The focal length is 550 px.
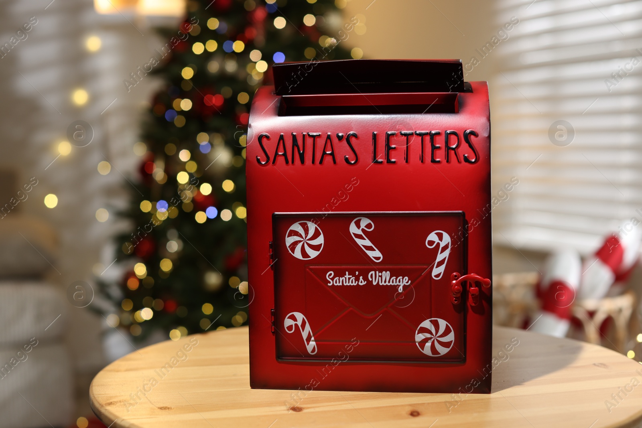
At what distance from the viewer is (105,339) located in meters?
2.90

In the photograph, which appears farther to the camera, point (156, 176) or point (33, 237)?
point (33, 237)

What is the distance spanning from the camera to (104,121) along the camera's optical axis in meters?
2.85

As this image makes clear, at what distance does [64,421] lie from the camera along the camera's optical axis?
2.43 meters

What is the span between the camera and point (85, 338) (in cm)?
291

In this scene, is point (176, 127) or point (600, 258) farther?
point (176, 127)

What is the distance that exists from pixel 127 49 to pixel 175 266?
1.31 metres

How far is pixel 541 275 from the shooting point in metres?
1.91

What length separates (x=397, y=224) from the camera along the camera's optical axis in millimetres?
785

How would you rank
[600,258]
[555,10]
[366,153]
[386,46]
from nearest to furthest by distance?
[366,153], [600,258], [555,10], [386,46]

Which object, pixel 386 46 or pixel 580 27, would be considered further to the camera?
pixel 386 46

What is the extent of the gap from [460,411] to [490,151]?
35cm

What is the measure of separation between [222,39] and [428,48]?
902 millimetres

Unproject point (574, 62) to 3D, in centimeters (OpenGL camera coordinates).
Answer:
(93, 56, -202)

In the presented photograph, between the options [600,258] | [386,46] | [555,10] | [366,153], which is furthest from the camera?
[386,46]

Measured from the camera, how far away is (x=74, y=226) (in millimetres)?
2900

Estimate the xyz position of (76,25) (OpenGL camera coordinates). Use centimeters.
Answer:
(-127, 98, -286)

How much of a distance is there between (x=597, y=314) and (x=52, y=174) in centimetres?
258

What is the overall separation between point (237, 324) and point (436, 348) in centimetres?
144

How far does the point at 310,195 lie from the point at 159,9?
243 cm

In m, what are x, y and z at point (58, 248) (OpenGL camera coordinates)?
(-1.36, -0.18, -2.85)

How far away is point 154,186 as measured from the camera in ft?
7.40

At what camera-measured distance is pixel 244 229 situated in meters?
2.08
